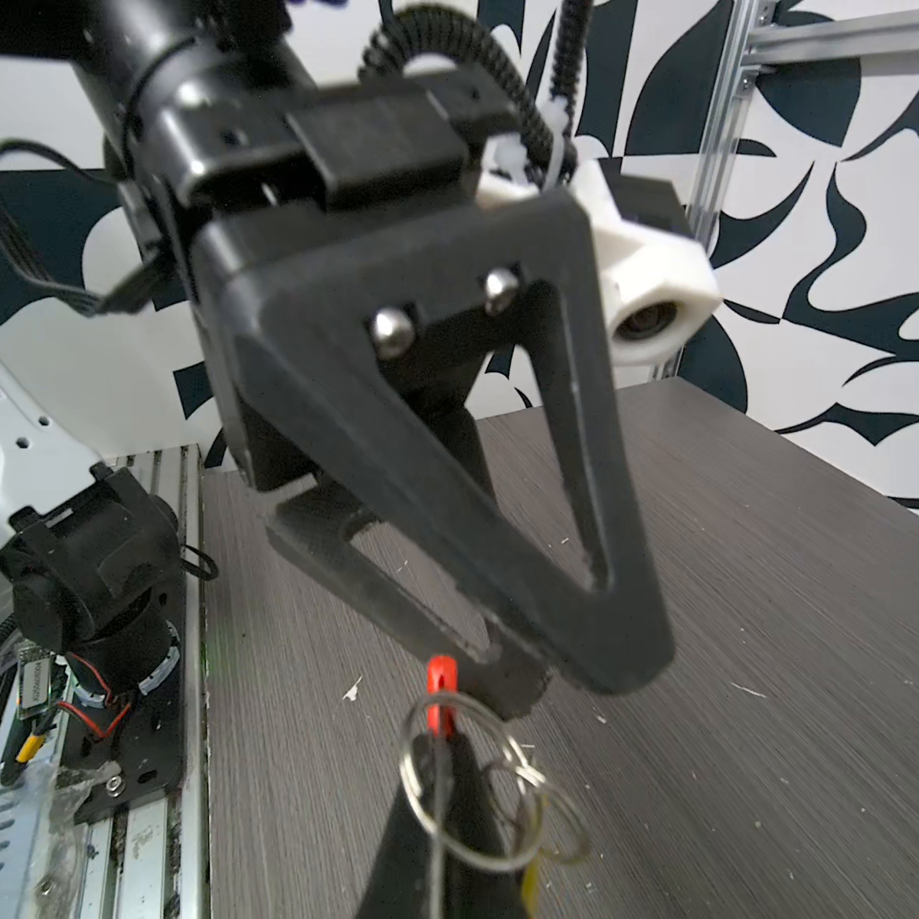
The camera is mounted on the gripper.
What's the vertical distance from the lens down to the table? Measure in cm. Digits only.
33.7
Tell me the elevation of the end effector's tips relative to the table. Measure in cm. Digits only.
24.3
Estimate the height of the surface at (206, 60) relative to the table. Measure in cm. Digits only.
34.4
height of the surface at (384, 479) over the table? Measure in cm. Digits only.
29.3
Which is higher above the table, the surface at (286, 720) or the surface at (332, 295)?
surface at (332, 295)
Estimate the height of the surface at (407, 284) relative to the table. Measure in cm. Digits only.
31.4
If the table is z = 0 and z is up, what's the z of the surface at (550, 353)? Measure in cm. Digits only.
30.1
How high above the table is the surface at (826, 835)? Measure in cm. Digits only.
0.0
